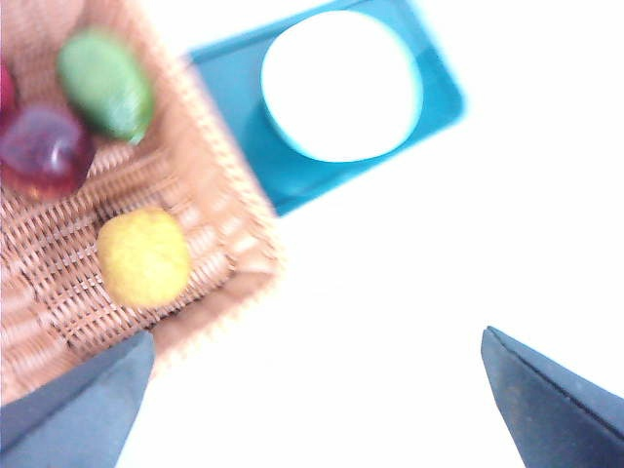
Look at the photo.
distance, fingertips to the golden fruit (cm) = 20.9
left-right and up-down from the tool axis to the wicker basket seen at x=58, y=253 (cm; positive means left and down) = (+19.4, +5.7)
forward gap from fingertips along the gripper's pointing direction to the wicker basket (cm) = 19.9
